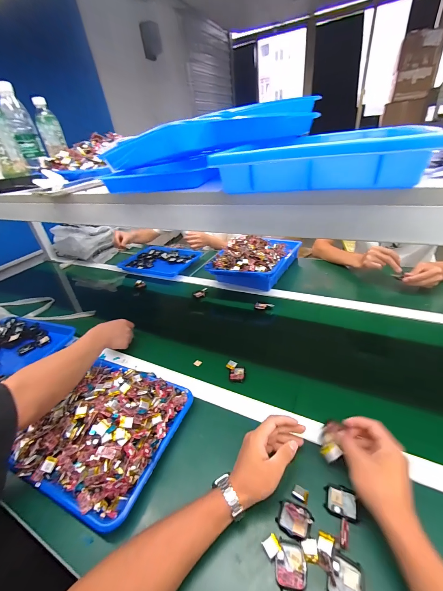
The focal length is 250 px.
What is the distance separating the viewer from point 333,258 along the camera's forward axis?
3.217 feet

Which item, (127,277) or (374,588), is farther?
(127,277)

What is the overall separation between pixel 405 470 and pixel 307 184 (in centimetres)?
38.1

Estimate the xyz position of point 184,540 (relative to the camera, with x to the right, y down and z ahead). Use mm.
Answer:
(-46, 305, 312)

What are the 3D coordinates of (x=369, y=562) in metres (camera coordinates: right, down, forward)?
(0.186, 0.334, 0.312)

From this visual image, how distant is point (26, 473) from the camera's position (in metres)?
0.42

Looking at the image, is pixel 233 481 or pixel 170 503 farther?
pixel 170 503

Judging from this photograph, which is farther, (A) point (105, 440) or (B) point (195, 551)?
(A) point (105, 440)

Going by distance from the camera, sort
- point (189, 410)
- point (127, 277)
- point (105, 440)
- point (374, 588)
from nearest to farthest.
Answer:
point (374, 588) < point (105, 440) < point (189, 410) < point (127, 277)

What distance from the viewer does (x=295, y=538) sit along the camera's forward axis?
0.34 m

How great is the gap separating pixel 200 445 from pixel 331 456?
9.29 inches

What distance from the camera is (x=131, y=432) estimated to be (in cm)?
43.6

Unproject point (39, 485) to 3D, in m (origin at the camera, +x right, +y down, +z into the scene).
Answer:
(-0.296, 0.308, 0.405)

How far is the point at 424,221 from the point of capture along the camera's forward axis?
3.336 ft

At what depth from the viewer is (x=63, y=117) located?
1463 millimetres

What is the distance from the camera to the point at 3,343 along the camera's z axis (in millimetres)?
748

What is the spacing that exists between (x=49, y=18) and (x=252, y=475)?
2177 millimetres

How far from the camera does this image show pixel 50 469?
16.46 inches

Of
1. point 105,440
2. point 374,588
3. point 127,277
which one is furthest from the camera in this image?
point 127,277

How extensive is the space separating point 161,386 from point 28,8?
1835 millimetres

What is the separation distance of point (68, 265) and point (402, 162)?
4.507 ft

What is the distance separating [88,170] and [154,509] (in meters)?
0.68

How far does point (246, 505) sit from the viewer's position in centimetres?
33.8
